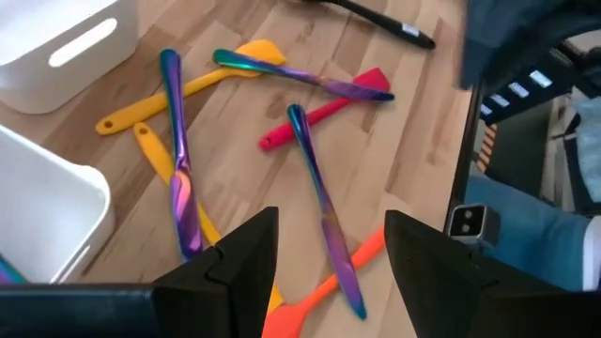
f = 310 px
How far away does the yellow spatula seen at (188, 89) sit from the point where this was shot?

0.298 m

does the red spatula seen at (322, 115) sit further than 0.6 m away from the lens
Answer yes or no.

No

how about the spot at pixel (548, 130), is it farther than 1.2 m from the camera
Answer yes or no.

Yes

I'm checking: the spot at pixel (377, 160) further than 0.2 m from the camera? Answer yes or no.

Yes

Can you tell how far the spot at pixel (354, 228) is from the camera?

0.331 m

